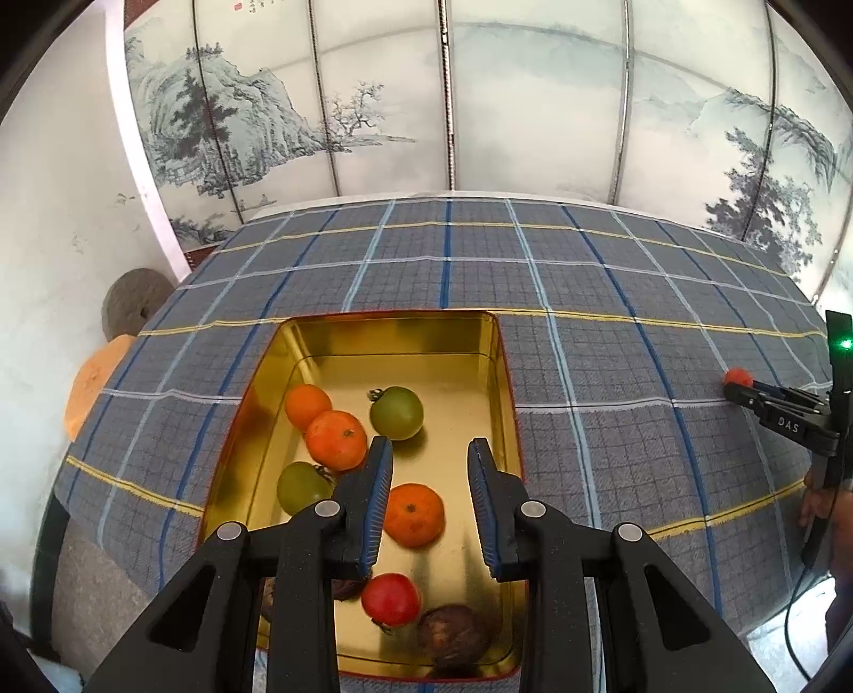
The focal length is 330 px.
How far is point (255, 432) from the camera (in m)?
0.21
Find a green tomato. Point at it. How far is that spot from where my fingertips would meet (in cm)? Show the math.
Where the fingertips would meet: pixel (427, 445), depth: about 13.1 cm
Green tomato: pixel (398, 410), depth: about 20.9 cm
Forward = object depth - fingertip depth = 20.9 - 13.1 = 7.8 cm
Right of the fingertips: about -1.9 cm
Down from the fingertips: about -0.3 cm
Straight-line distance = sqrt(forward^2 + right^2 + down^2) = sqrt(7.8^2 + (-1.9)^2 + (-0.3)^2) = 8.0 cm
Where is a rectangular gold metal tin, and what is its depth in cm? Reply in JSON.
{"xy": [442, 354], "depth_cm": 27.8}
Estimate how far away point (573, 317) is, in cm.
30.7
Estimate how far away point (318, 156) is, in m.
0.99
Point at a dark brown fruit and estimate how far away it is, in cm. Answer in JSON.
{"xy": [454, 636], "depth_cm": 11.8}
